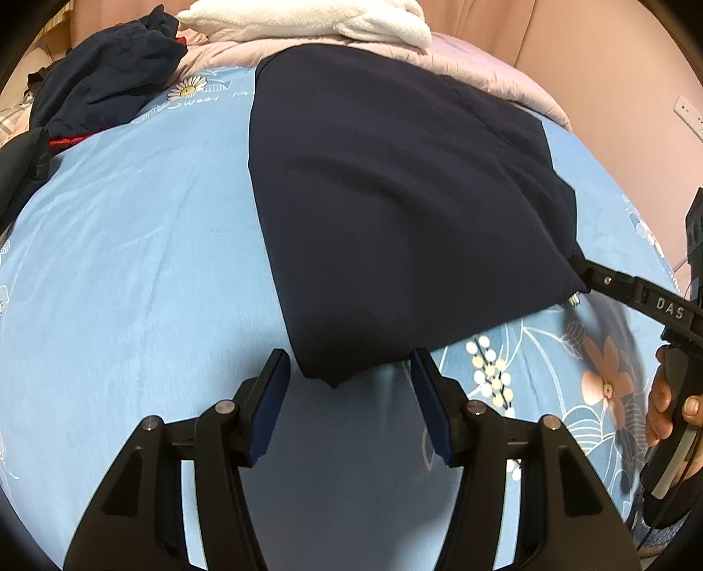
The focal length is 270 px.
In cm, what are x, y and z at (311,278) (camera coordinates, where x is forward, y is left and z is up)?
(11.8, 1.8, 0.4)

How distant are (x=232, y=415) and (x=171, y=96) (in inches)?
20.37

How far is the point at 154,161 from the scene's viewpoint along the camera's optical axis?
0.205 m

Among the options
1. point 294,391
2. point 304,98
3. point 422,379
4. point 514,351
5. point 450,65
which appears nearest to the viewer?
point 422,379

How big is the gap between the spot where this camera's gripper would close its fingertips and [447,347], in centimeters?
5.4

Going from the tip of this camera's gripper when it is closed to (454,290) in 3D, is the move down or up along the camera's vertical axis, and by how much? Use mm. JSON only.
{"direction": "up", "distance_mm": 34}

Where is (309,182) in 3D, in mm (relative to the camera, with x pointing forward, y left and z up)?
(129, 22, 54)

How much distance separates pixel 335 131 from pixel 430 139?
0.205ft

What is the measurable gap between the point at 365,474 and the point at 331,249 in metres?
0.105

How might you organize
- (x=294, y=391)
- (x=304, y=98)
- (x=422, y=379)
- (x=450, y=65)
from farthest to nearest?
(x=450, y=65) > (x=304, y=98) > (x=294, y=391) > (x=422, y=379)

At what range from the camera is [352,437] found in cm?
11.2

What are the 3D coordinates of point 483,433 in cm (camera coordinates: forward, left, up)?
(6.2, -3.7, -4.1)

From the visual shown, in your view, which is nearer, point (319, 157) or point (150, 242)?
point (319, 157)

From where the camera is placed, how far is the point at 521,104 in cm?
48.8

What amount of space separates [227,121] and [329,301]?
0.927 ft

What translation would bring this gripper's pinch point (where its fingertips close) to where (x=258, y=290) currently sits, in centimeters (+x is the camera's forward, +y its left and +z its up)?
(1.6, 5.3, 3.3)

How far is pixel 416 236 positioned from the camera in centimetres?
12.6

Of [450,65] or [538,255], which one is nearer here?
[538,255]

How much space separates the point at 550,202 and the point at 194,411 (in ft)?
0.835

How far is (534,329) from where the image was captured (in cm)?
15.4

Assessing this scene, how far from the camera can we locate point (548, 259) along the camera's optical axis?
0.137m

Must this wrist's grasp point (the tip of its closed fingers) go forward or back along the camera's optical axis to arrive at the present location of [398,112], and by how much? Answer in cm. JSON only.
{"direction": "forward", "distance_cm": 3.7}

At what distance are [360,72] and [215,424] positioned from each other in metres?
0.266

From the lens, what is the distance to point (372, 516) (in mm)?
91

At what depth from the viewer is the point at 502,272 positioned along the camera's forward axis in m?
0.132

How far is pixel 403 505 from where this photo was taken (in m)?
0.095
